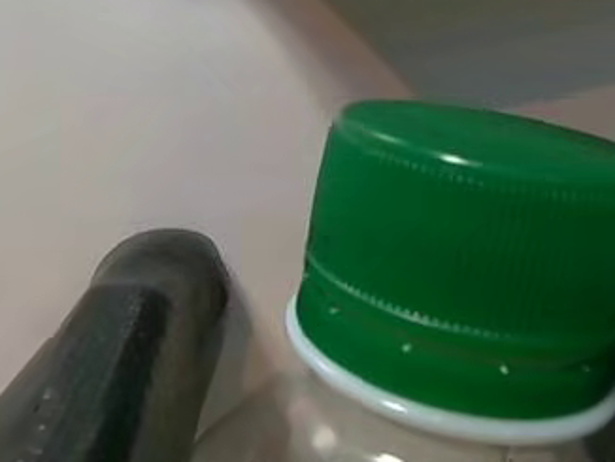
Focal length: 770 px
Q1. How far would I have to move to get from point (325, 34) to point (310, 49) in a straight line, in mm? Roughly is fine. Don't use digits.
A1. Three millimetres.

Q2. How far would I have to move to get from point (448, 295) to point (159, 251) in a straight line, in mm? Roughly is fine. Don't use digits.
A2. Thirty-five millimetres.

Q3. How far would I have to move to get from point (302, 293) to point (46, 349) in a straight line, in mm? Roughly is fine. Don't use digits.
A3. Twenty-three millimetres.

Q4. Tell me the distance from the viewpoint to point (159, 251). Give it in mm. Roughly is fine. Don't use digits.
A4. Eighty-four millimetres.

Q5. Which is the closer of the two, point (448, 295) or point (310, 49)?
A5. Point (448, 295).

